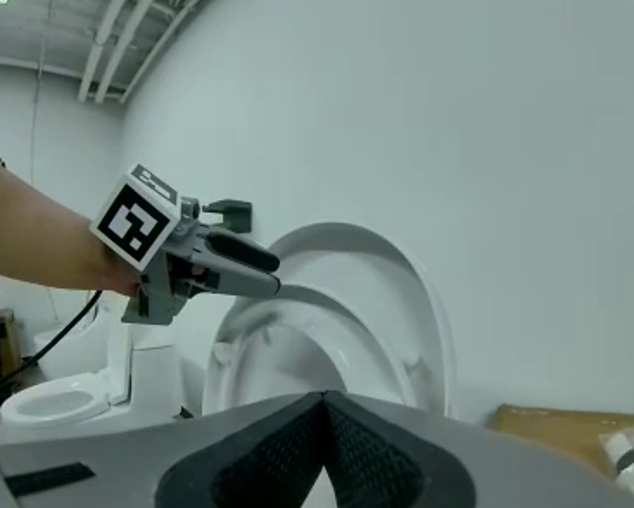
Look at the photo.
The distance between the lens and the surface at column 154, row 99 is 1.553 m.
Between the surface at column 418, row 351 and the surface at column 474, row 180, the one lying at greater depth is the surface at column 474, row 180.
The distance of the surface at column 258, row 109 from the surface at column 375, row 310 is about 0.807 m.
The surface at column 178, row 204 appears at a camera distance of 0.239 m.
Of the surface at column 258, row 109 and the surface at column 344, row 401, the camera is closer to the surface at column 344, row 401.
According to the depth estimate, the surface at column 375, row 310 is 0.320 m from the camera.
